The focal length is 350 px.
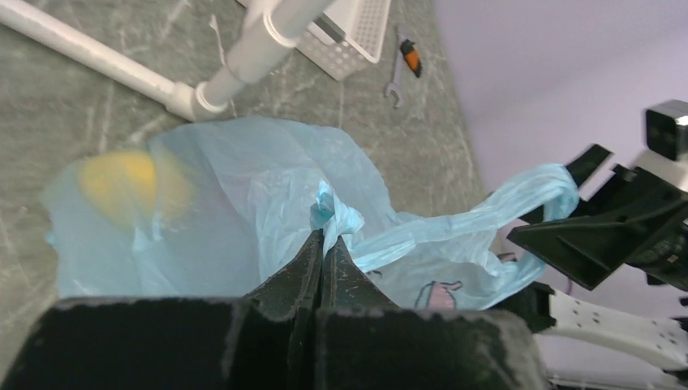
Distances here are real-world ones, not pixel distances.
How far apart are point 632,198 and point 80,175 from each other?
0.464 metres

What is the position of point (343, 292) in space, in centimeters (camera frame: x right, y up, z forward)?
(0.0, -2.3, 8.3)

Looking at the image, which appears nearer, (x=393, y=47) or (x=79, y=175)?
(x=79, y=175)

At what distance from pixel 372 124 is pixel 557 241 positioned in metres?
0.372

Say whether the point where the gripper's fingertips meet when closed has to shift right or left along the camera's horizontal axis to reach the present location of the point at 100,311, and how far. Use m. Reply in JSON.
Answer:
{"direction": "left", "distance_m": 0.017}

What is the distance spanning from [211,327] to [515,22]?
942mm

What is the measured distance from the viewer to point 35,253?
0.897 ft

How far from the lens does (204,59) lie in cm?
41.5

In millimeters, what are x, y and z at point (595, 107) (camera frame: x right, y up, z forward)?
(505, 178, 691)

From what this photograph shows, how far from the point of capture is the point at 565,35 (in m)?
0.717

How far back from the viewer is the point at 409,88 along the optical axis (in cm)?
70.8

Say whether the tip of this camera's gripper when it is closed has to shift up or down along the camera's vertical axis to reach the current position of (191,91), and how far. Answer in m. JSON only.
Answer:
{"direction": "up", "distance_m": 0.126}

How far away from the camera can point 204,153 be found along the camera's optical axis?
1.182ft

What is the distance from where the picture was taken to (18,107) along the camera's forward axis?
289 mm

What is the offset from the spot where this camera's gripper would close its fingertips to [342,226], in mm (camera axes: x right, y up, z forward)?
(6, 6, -9)

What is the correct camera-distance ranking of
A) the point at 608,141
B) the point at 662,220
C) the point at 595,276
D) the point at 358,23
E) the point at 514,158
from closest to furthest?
the point at 662,220 → the point at 595,276 → the point at 358,23 → the point at 608,141 → the point at 514,158

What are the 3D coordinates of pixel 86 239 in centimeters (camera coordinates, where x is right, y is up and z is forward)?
(-20.6, -3.4, 27.8)

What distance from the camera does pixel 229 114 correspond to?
16.53 inches

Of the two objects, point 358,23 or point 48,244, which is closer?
point 48,244

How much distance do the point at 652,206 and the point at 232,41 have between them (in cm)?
47.0

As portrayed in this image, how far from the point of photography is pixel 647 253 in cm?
30.2

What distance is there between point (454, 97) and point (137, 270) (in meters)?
0.759

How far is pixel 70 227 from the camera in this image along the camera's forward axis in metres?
0.275

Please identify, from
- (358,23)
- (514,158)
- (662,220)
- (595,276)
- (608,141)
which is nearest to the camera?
(662,220)

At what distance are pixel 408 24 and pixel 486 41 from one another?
0.207 metres

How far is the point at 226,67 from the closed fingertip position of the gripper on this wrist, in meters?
0.226

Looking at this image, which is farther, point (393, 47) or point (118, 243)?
point (393, 47)
